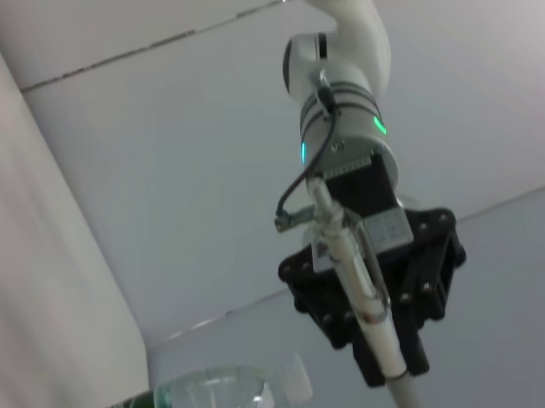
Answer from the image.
### what depth is the pen at (361, 289) at
around 0.266 m

### Measured from the camera, is pixel (253, 204) farther than pixel (489, 397)?
yes

### Quick one: pixel (447, 45) nearer the lens than pixel (364, 210)?
no

### Which is at less depth: pixel (0, 347) or pixel (302, 24)?
pixel (0, 347)

### Pixel (147, 384) — depth?
around 0.787 m

